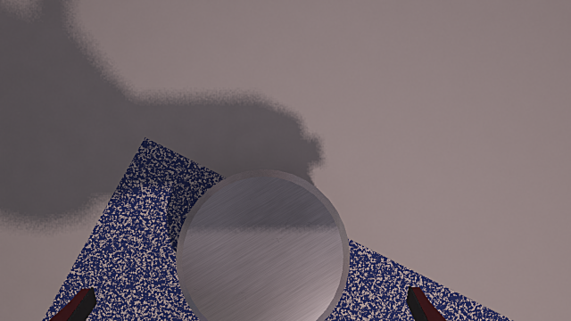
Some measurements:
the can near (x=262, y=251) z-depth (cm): 17
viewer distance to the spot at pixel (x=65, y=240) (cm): 20
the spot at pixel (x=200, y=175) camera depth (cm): 21
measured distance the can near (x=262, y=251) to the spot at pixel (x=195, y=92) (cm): 11
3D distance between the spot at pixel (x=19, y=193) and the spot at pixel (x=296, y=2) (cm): 20
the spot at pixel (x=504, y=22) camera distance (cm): 23
